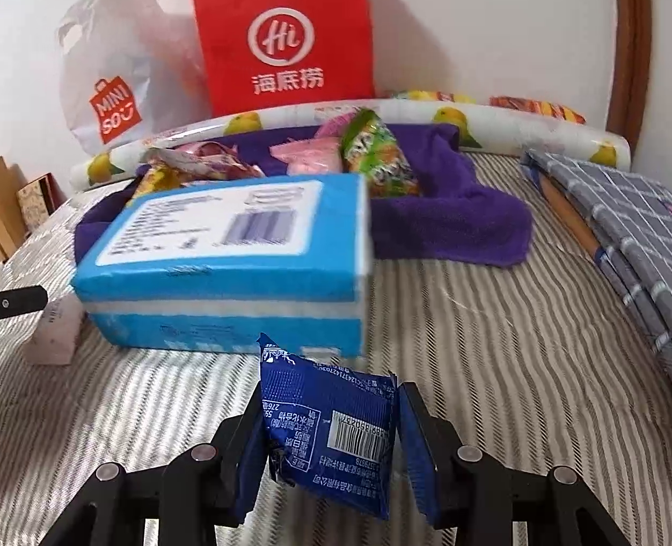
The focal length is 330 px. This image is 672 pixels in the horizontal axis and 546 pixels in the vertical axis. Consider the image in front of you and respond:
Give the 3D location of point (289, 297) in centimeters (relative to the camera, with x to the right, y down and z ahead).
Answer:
(-1.8, 1.0, 13.1)

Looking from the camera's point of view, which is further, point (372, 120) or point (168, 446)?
point (372, 120)

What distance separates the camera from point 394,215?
20.0 centimetres

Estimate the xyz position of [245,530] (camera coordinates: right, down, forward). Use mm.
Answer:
(-35, 96, 94)

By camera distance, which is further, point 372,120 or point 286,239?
point 372,120

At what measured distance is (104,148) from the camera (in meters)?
0.405

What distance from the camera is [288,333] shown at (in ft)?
0.476

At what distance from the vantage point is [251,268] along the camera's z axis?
0.408ft

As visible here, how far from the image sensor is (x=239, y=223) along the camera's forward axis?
0.146 metres

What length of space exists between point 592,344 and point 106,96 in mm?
626

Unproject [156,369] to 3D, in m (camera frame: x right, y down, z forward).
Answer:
(-0.096, 0.050, 0.153)

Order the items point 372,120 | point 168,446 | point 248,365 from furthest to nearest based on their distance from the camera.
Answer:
point 372,120 > point 248,365 > point 168,446

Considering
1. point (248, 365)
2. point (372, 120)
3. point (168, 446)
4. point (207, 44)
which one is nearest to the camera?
point (168, 446)

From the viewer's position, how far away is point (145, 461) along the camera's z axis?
114 millimetres

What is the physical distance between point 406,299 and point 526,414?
91 millimetres

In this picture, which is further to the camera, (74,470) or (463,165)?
(463,165)

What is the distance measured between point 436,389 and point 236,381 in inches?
3.69

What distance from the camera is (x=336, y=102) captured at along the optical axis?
36.6 centimetres

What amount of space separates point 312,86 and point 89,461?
1.467ft

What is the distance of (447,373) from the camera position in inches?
5.67

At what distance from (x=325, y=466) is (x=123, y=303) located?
127 mm

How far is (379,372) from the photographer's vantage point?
0.147 meters

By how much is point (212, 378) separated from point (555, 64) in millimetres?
659
